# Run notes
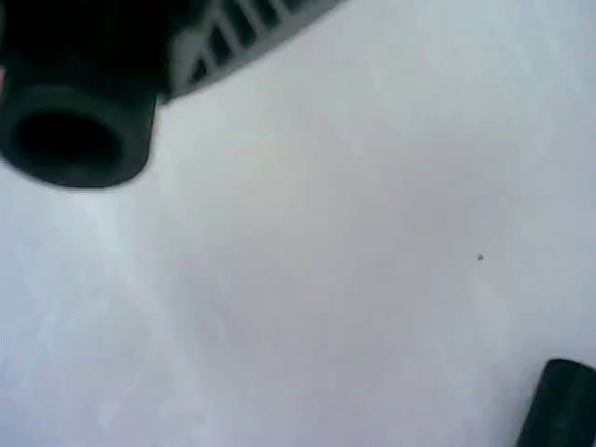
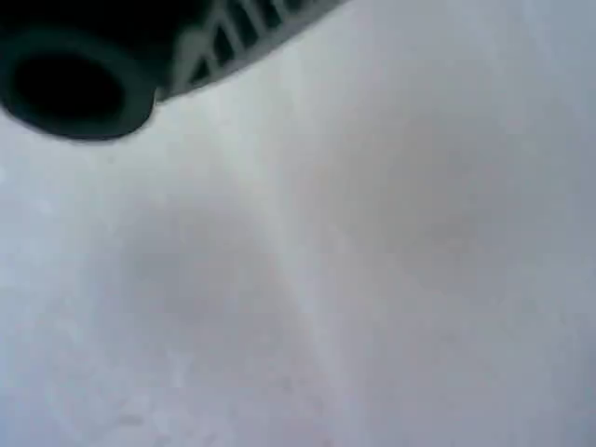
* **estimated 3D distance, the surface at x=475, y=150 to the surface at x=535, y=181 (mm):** 28
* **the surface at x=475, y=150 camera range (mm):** 175
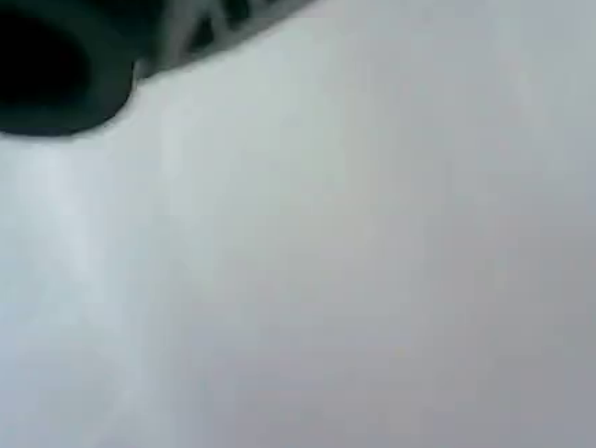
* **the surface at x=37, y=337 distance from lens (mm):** 262
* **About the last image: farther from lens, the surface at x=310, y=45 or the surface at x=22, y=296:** surface at x=22, y=296
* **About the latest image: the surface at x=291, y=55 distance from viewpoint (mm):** 225
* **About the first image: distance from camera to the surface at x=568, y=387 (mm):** 206
